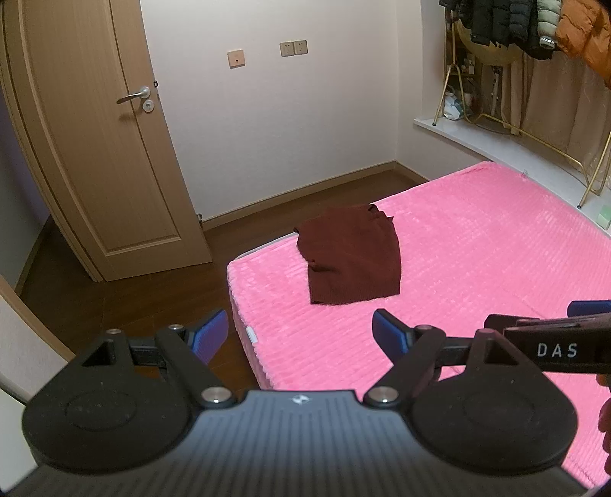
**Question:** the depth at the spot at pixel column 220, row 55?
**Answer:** about 1222 millimeters

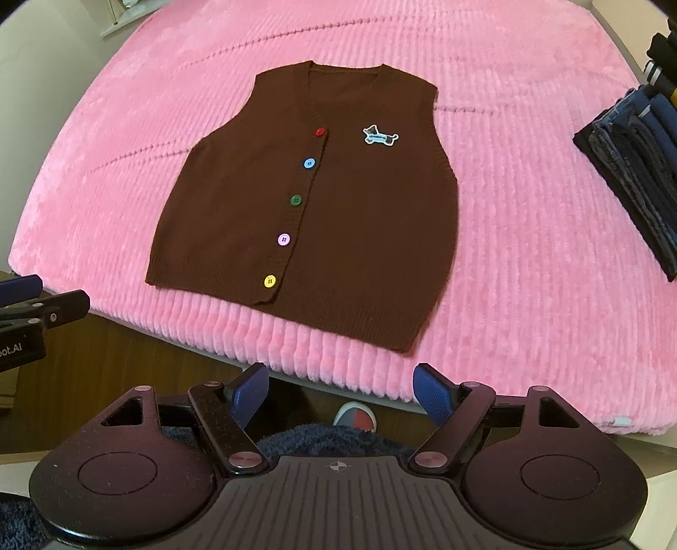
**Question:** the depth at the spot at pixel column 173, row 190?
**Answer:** about 486 millimeters

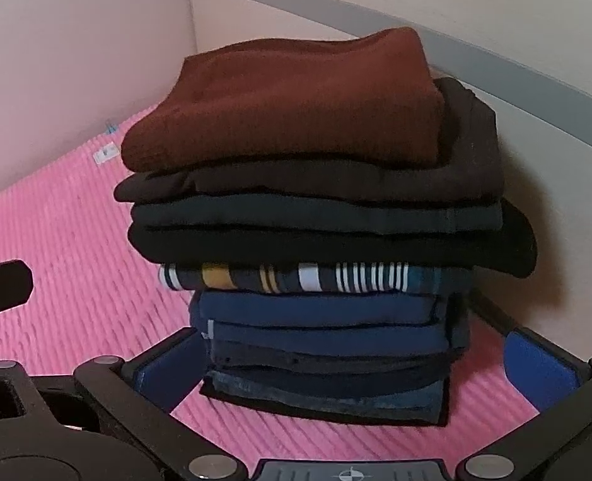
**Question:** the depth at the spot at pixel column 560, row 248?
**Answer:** about 469 millimeters

